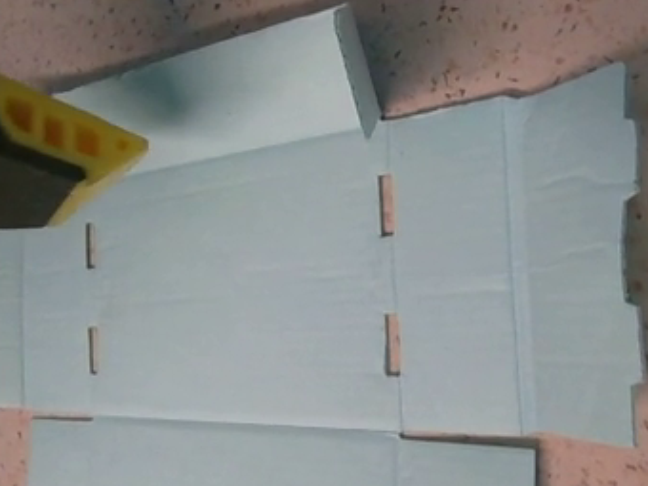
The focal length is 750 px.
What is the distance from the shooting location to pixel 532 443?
0.212m

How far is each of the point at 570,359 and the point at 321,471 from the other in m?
0.094

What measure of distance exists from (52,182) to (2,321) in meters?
0.168

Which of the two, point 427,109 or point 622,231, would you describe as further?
point 427,109

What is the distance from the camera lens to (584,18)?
8.41 inches

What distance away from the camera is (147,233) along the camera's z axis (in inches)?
12.04

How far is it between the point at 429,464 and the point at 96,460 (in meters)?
0.157

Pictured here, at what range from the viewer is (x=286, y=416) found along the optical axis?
0.854ft

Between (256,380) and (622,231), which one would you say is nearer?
(622,231)

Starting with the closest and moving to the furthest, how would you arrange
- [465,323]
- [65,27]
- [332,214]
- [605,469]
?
[605,469], [465,323], [332,214], [65,27]

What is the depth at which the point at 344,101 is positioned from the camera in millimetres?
256

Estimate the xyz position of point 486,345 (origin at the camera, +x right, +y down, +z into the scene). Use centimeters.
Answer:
(4.9, 3.1, 22.1)

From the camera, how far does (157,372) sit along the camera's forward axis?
0.297 m

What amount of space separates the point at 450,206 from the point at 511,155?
0.024 m

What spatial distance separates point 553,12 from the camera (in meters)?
0.218

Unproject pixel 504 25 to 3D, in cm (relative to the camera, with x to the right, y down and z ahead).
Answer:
(5.4, -6.5, 22.7)

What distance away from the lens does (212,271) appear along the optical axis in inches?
11.20

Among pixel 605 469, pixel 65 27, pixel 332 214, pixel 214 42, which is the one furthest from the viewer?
pixel 65 27

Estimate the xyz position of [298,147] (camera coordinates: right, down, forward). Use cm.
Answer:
(-0.9, -3.3, 26.6)

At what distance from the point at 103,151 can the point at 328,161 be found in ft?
0.243

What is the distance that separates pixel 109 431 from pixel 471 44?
0.688ft

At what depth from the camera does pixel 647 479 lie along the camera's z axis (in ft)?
0.636
